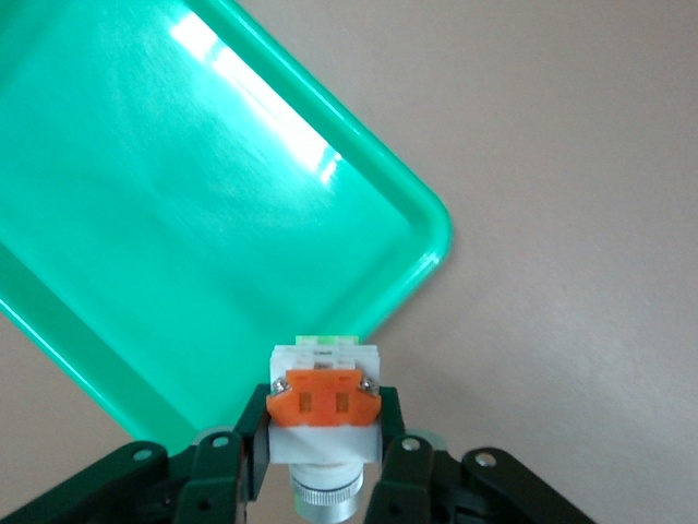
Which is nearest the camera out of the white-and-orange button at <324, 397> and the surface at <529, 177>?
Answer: the white-and-orange button at <324, 397>
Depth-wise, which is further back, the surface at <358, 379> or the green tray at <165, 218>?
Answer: the green tray at <165, 218>
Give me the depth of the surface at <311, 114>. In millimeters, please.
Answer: approx. 265 millimeters
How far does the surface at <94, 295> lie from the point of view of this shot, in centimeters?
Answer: approx. 30.1 centimeters
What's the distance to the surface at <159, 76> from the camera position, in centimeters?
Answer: approx. 27.9 centimeters
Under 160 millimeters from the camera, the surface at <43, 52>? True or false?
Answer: false
